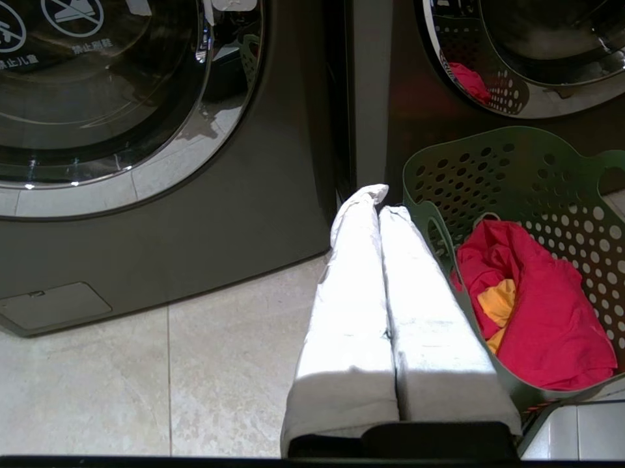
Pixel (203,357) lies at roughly 32.9 in from the camera.
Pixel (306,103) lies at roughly 25.1 in from the camera.
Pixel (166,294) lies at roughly 34.4 in from the camera.
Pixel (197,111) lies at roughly 22.7 in from the camera.
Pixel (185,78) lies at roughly 21.5 in from the camera.
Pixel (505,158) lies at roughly 28.9 in from the camera.
